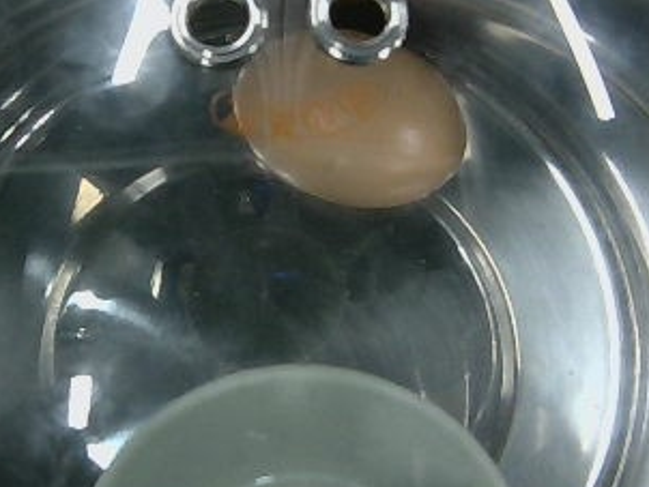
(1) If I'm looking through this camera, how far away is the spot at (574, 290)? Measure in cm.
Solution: Its depth is about 26.8 centimetres.
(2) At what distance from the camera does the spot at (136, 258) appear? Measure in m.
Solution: The spot at (136, 258) sits about 0.274 metres away.
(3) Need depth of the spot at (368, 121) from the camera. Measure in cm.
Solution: Depth: 24.7 centimetres.
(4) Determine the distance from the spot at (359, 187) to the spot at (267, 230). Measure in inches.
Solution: About 1.3 inches apart.
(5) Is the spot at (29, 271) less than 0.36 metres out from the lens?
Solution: yes
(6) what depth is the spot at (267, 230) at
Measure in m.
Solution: Estimated at 0.277 metres.
